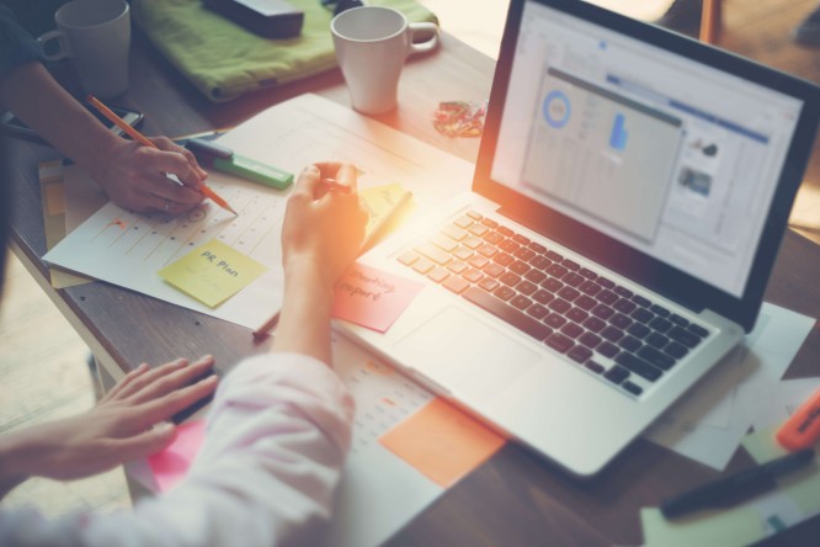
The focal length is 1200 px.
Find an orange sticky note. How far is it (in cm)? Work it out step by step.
Pixel: (442, 442)
Edges: (381, 437), (500, 447)
Size in the image = sqrt((500 - 381)^2 + (447 - 437)^2) = 119 px
True size ≈ 9.4 cm
Depth = focal length * true size / size in the image = 1200 * 9.4 / 119 = 94.8 cm
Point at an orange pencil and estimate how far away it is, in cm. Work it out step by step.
Pixel: (150, 144)
Edges: (86, 96), (238, 214)
Size in the image = sqrt((238 - 86)^2 + (214 - 96)^2) = 192 px
True size ≈ 18.7 cm
Depth = focal length * true size / size in the image = 1200 * 18.7 / 192 = 116.9 cm
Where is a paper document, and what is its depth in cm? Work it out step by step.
Pixel: (257, 206)
Edges: (51, 261), (424, 143)
Size in the image = sqrt((424 - 51)^2 + (261 - 143)^2) = 391 px
True size ≈ 38.0 cm
Depth = focal length * true size / size in the image = 1200 * 38.0 / 391 = 116.6 cm
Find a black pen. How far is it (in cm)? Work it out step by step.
Pixel: (734, 486)
Edges: (663, 513), (813, 455)
Size in the image = sqrt((813 - 663)^2 + (513 - 455)^2) = 161 px
True size ≈ 12.1 cm
Depth = focal length * true size / size in the image = 1200 * 12.1 / 161 = 90.2 cm
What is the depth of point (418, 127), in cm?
128.4
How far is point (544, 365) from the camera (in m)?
0.97
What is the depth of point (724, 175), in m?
0.96
